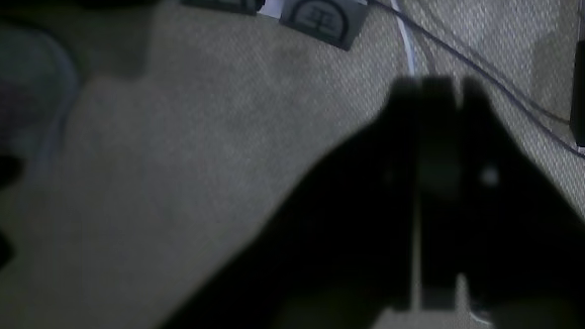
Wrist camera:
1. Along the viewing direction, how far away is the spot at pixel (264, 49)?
about 73.0 cm
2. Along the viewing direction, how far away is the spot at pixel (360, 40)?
about 68.3 cm
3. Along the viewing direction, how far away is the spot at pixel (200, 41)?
about 74.6 cm
